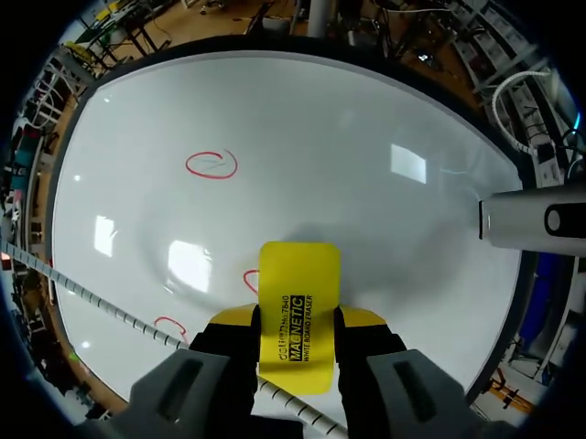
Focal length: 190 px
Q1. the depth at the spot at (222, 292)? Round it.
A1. about 14 cm

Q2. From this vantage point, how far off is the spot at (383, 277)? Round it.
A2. about 15 cm

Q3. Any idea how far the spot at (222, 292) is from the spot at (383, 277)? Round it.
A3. about 13 cm

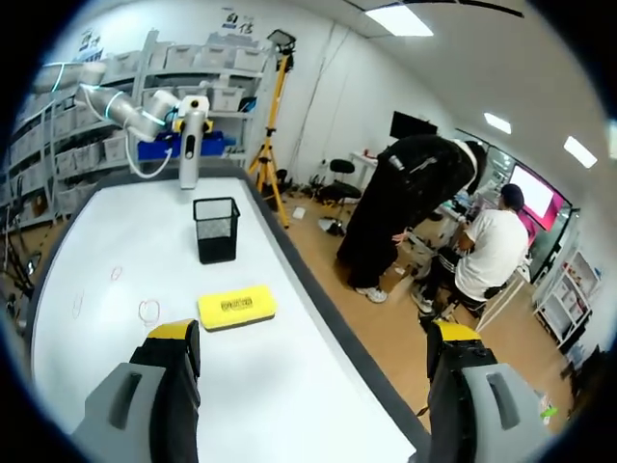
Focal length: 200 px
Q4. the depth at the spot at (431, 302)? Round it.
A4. about 139 cm

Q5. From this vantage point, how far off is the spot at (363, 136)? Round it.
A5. about 298 cm

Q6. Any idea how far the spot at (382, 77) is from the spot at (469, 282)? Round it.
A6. about 327 cm

